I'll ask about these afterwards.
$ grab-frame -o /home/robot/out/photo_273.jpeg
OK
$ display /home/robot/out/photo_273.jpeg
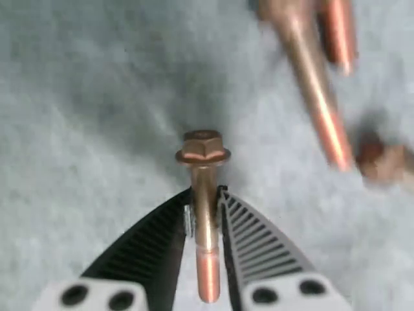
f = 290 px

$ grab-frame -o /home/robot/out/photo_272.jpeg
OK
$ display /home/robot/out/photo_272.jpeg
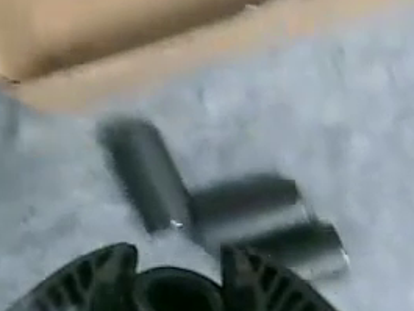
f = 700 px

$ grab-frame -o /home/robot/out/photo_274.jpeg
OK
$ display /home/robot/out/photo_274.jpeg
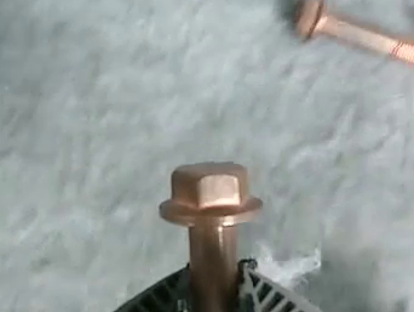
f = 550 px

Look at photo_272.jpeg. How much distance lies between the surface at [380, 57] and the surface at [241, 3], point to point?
The Euclidean distance from the surface at [380, 57] to the surface at [241, 3] measures 5.3 centimetres.
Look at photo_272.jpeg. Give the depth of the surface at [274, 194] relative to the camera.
Measured from the camera, the surface at [274, 194] is 23.3 centimetres away.
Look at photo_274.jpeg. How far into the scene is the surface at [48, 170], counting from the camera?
The camera is separated from the surface at [48, 170] by 23.8 centimetres.
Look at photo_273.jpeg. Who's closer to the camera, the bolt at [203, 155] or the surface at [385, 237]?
Measured from the camera, the closer of the bolt at [203, 155] and the surface at [385, 237] is the bolt at [203, 155].
